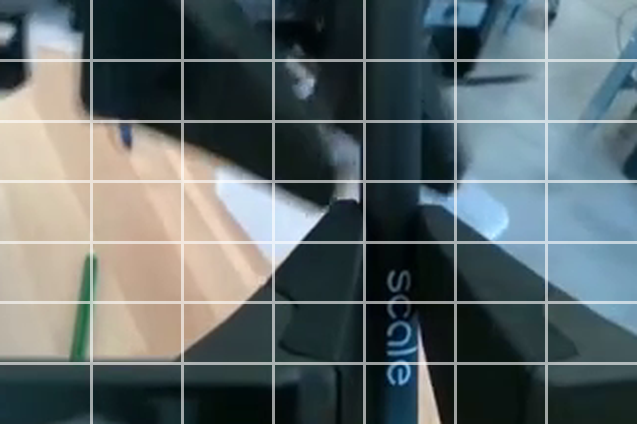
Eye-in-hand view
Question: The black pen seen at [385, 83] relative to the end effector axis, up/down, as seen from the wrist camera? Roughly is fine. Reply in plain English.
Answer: To line the gripper up with the black pen seen at [385, 83] in its own frame, it must move 28 mm up.

